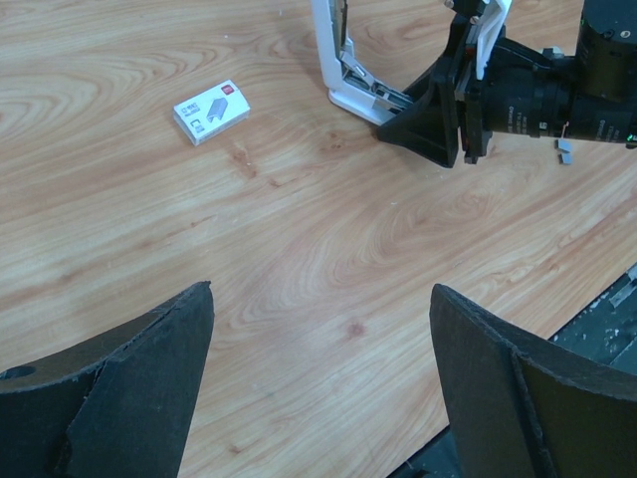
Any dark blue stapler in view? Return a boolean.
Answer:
false
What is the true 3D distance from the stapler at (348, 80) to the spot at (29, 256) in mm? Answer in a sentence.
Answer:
A straight line from the stapler at (348, 80) to the spot at (29, 256) would be 288 mm long.
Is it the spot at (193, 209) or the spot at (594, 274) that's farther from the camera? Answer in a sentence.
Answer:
Checking the spot at (193, 209) against the spot at (594, 274), the farther from the camera turns out to be the spot at (594, 274).
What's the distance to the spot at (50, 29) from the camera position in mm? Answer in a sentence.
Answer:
Measured from the camera, the spot at (50, 29) is 325 mm away.
